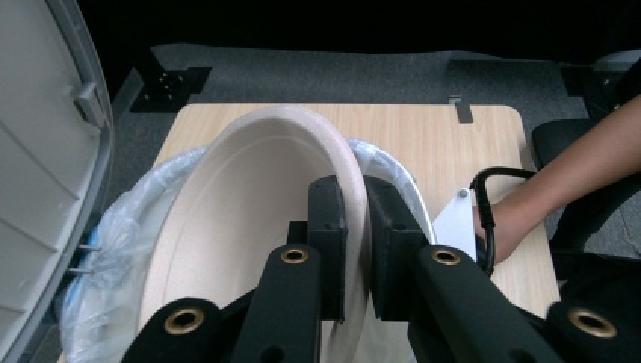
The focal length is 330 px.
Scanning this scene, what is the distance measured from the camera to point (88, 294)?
189 mm

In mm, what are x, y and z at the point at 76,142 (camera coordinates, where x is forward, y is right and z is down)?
(191, -143, -22)

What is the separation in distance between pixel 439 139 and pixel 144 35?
1.66 m

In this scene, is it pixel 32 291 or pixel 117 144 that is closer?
pixel 32 291

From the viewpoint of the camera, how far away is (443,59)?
59.91 inches

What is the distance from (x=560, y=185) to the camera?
0.35m

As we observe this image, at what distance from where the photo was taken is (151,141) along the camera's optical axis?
1557mm

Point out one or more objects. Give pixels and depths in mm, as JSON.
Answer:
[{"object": "pale paper bowl", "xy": [250, 204], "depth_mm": 175}]

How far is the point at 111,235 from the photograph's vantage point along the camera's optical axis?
0.675 ft

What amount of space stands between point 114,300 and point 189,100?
1617mm

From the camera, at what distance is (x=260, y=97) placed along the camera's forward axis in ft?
5.17

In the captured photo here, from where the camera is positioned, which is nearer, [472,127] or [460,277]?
[460,277]

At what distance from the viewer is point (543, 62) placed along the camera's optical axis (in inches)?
56.13

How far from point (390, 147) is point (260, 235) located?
0.38m

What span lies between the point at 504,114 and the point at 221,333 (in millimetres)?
569

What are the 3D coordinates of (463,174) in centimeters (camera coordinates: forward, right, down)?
(47.1, 20.8, -0.9)

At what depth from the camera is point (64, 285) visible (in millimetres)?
188

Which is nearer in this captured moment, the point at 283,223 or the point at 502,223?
the point at 283,223
